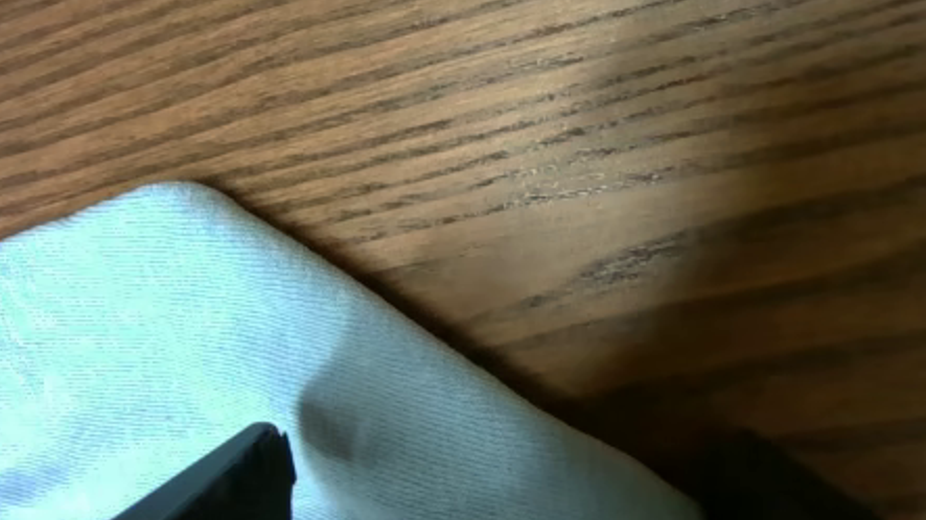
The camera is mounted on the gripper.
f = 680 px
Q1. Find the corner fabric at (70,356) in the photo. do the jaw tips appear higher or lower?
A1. Lower

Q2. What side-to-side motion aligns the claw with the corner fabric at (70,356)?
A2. Left by 7.8 centimetres

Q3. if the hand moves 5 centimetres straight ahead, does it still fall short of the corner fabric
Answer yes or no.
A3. No

